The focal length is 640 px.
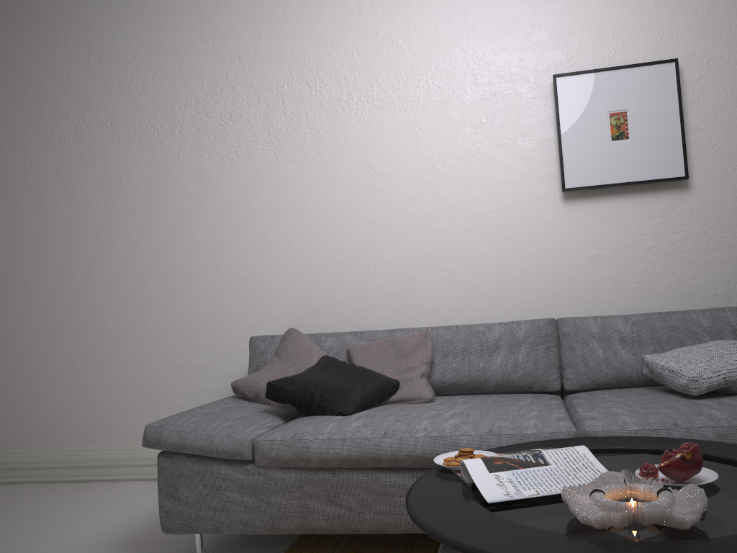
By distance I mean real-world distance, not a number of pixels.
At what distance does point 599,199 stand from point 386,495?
181 cm

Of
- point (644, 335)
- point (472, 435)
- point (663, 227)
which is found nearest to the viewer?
point (472, 435)

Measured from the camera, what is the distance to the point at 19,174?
3734 mm

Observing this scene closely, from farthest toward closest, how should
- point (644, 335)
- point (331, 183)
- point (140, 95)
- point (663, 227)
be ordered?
1. point (140, 95)
2. point (331, 183)
3. point (663, 227)
4. point (644, 335)

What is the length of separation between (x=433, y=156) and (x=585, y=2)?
3.46ft

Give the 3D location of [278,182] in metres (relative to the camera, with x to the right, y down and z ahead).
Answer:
(-0.62, -0.51, 3.43)

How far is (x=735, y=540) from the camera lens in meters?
1.03

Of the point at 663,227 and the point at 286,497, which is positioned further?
the point at 663,227

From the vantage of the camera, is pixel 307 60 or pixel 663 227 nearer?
pixel 663 227

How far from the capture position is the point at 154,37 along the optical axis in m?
3.59

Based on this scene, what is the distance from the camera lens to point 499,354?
111 inches

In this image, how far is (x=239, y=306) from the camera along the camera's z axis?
3.46 meters

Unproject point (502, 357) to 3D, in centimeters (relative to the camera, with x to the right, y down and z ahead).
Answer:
(48, 35, 280)

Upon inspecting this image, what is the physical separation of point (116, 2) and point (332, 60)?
1.35 m

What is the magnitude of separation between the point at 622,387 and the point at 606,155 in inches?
43.1

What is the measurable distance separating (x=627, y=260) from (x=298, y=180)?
5.68 ft

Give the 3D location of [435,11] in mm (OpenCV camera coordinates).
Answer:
(212, -1372, 3298)

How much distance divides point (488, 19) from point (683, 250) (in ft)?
4.92

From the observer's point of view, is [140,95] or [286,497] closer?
[286,497]

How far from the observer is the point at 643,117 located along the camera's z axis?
3.03 m

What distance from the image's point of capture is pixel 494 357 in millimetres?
2813

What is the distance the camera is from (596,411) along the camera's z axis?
2260mm

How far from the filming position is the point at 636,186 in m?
3.09
